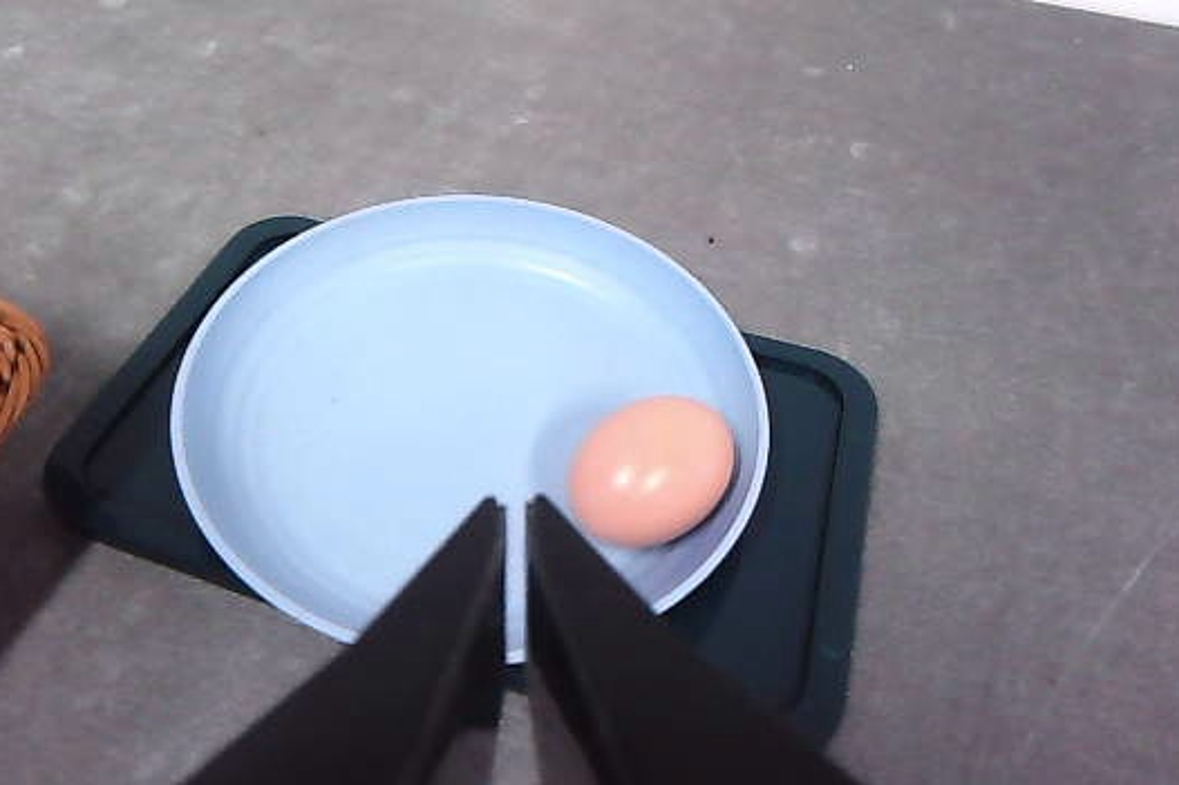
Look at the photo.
> In the real world, how wide is the egg?
I'd put it at 50 millimeters.
> For this image, determine the depth of the black tray.
It's about 317 millimeters away.
> How far does the egg lie from the point of view of this shot?
The camera is 311 millimeters from the egg.
> At what distance from the camera does the plate appear?
The camera is 382 millimeters from the plate.
